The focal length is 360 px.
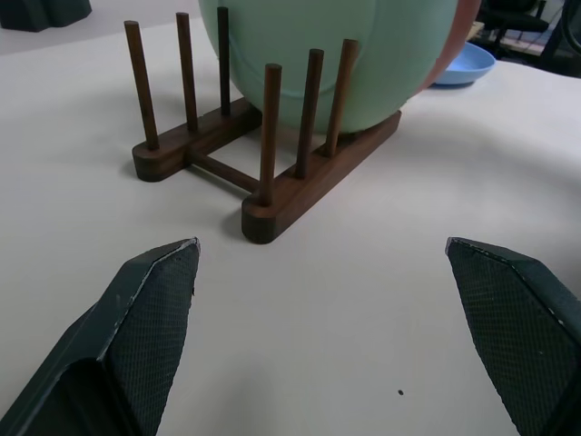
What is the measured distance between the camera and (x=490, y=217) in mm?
252

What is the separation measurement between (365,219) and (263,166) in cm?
8.2

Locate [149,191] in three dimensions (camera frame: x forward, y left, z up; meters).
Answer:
(0.239, 0.093, 0.018)

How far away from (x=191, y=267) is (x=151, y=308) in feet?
0.084

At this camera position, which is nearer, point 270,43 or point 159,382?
point 159,382

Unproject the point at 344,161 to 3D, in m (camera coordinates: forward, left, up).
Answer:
(0.265, -0.041, 0.042)

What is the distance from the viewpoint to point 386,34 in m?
0.207

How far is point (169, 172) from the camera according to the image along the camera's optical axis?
0.252 metres

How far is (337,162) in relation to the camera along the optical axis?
0.258 meters

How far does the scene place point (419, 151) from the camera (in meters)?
0.320

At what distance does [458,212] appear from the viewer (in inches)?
9.98

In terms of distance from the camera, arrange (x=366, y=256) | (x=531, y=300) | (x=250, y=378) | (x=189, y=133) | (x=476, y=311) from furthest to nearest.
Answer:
(x=189, y=133) > (x=366, y=256) > (x=250, y=378) > (x=476, y=311) > (x=531, y=300)

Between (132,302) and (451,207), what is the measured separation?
243mm

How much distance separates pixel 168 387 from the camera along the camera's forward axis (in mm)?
78

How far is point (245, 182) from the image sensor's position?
238 millimetres

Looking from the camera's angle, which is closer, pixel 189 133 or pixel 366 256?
pixel 366 256

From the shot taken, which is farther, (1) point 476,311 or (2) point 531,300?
(1) point 476,311

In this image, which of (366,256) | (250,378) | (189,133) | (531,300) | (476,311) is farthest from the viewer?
(189,133)

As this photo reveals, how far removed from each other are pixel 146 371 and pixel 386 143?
0.298 meters

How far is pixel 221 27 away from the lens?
10.12 inches

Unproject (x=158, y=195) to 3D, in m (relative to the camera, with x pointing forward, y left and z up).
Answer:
(0.236, 0.086, 0.015)

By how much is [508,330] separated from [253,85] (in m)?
0.251

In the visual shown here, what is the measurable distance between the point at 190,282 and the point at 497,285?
7.4 cm
